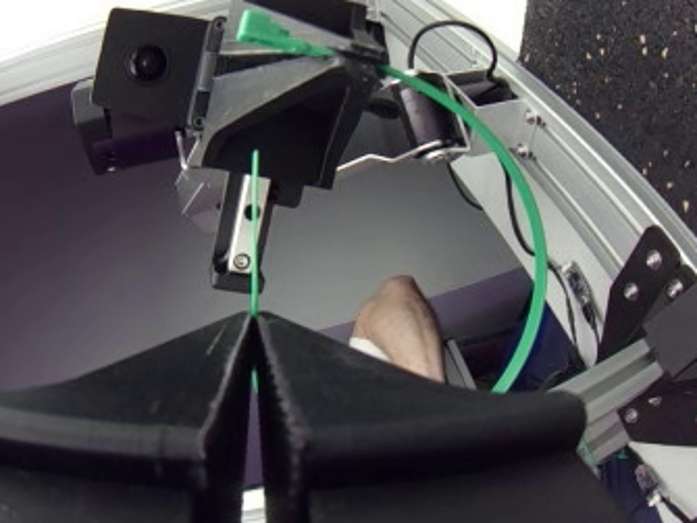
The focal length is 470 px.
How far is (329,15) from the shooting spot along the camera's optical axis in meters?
0.148

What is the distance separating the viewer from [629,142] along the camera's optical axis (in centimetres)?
32.5

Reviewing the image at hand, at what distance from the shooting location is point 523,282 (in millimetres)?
1682

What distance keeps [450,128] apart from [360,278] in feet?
3.797

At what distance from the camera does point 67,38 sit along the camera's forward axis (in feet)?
1.839

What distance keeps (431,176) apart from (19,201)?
1.555m

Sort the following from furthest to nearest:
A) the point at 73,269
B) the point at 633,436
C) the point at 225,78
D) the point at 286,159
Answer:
the point at 73,269 > the point at 633,436 > the point at 286,159 > the point at 225,78

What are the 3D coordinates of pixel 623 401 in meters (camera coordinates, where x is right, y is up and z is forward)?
(0.168, -0.088, 0.243)

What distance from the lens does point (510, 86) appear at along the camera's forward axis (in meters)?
0.423

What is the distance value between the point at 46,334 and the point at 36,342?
49 mm

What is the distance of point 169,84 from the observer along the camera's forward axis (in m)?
0.170

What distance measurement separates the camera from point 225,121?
0.435 feet

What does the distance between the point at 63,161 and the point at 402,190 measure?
1.286 meters

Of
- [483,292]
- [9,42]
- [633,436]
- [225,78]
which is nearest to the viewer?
[225,78]

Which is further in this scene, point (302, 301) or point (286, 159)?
point (302, 301)

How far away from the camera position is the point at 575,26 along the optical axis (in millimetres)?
333

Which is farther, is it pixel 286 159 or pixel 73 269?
pixel 73 269

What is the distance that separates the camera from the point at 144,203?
152.5 centimetres

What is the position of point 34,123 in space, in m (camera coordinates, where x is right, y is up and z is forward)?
(-1.276, 0.542, 1.566)

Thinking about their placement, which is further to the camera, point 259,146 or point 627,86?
point 627,86

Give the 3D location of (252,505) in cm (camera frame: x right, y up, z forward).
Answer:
(-4.1, -12.1, 20.8)

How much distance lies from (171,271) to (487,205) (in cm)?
114.0

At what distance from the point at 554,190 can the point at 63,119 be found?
6.111 ft
